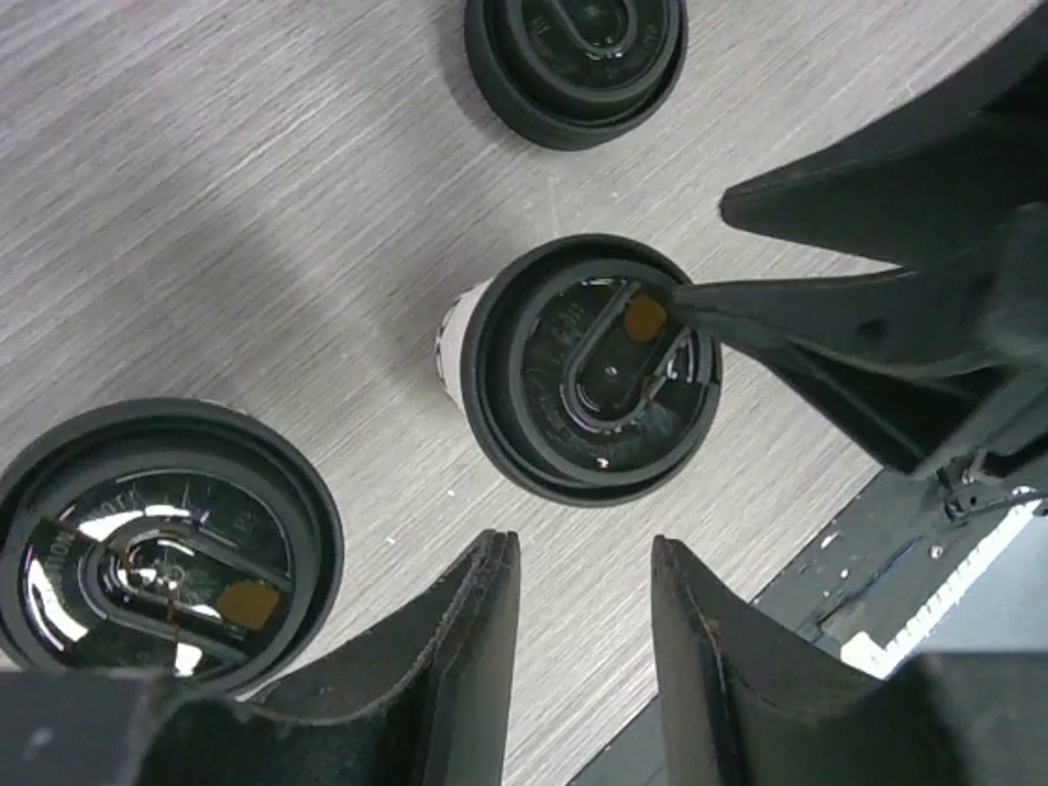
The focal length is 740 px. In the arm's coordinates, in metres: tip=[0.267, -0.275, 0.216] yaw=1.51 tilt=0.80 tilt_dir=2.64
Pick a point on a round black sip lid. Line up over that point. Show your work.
Round black sip lid: pixel (573, 73)
Where the gripper would land: (402, 423)
Gap right in the picture ~ 0.062 m
Gap up in the picture ~ 0.141 m
Picture right, in the arm's axes = (cos(yaw), sin(yaw)) = (cos(1.51), sin(1.51)) = (0.061, 0.998)
Picture up, in the arm's axes = (-sin(yaw), cos(yaw)) = (-0.998, 0.061)
Move = gap right * picture right + gap up * picture up = 0.062 * (0.061, 0.998) + 0.141 * (-0.998, 0.061) = (-0.137, 0.070) m
Goal = tip + move = (0.267, -0.275) + (-0.137, 0.070) = (0.130, -0.205) m
Length of the move = sqrt((-0.137)**2 + 0.070**2) = 0.154 m
Lined up before the move (within 0.02 m)? 0.154 >= 0.02, so no
